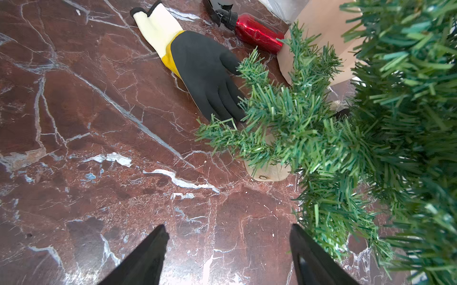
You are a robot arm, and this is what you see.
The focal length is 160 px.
Horizontally, the red spray bottle is offset from the gripper to the right.
Compared with the jaws, the glove is off to the left.
To aim directly at the glove, the end effector must shift, in its own camera frame, up.
The approach depth from the fingertips to the glove is about 247 mm.
